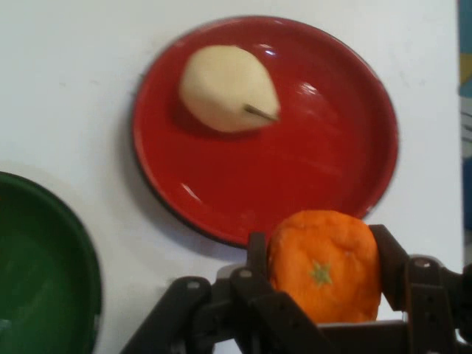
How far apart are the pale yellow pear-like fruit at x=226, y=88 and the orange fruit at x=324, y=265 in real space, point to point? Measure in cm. About 24.8 cm.
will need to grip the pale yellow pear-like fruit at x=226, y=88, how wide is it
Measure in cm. About 8.3 cm.
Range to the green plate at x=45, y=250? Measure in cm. About 35.8 cm.
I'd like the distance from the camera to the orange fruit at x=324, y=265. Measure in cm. About 15.7 cm.
